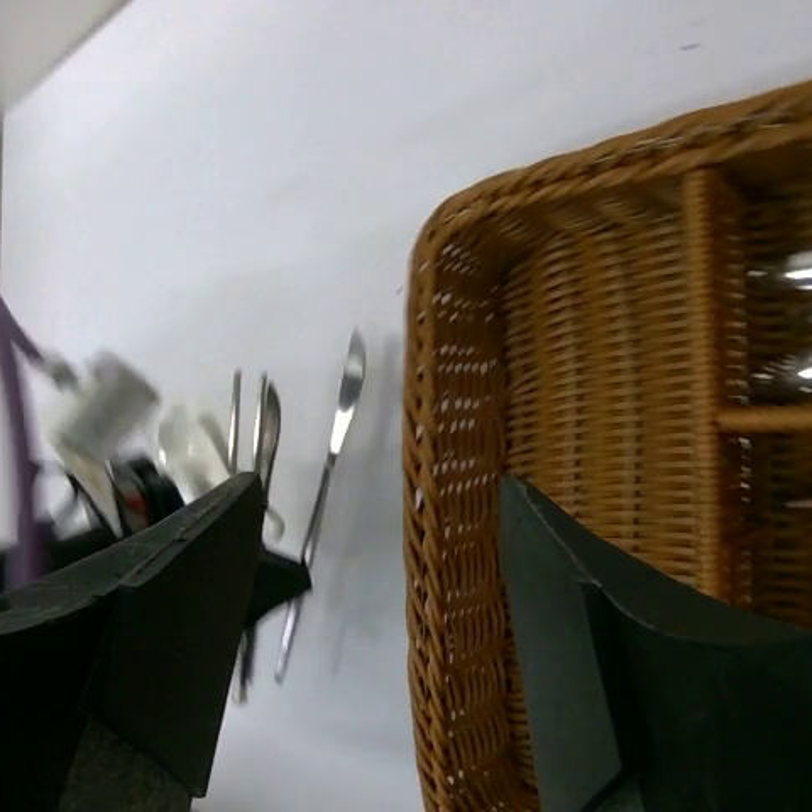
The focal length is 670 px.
From the camera's view, can you rule out the silver utensil at (352, 376) being to the left of the woven divider at (594, 320)? no
After turning the printed photo 180 degrees, which side of the silver utensil at (352, 376) is the woven divider at (594, 320) on, right or left? left
